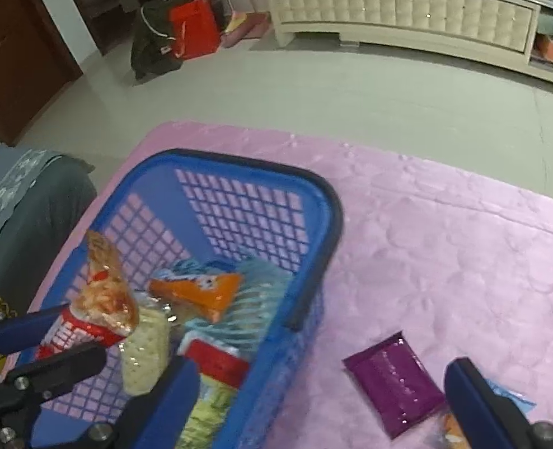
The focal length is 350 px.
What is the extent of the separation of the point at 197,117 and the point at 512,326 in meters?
1.28

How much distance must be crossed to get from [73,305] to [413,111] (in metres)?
1.11

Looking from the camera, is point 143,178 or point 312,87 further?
point 312,87

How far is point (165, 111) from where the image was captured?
1388 millimetres

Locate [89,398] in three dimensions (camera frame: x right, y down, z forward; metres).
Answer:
(-0.164, 0.138, 0.231)

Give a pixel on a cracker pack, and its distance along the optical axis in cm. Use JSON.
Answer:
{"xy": [146, 351], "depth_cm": 23.9}

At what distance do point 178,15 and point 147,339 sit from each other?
168.5cm

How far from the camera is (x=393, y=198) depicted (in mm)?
322

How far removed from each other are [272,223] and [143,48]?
1.69 meters

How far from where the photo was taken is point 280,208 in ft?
0.73

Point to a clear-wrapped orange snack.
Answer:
(451,438)

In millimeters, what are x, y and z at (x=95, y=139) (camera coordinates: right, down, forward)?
(-878, -426, 1459)

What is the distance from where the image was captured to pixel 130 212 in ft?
0.83

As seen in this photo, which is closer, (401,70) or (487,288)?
(487,288)

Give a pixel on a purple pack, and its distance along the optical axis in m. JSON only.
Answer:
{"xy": [393, 384], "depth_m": 0.220}

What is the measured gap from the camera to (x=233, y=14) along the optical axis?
1.65 m

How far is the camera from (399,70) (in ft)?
3.83

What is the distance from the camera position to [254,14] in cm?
166.5

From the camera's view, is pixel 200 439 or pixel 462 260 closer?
pixel 200 439

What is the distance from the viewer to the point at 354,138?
1.00m

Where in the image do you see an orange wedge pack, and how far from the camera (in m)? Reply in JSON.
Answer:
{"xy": [197, 292], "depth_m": 0.228}

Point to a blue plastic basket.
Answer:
[314, 234]
